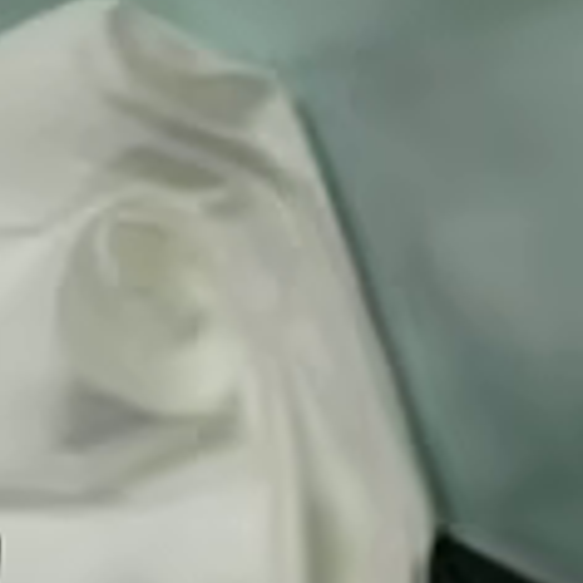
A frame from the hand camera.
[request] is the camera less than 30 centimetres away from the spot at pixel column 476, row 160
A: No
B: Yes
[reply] B
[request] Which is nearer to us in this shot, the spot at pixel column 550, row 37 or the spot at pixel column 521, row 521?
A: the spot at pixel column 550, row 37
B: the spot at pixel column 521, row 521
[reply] A
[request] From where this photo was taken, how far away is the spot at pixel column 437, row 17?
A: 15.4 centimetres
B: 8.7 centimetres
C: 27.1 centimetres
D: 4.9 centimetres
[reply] A
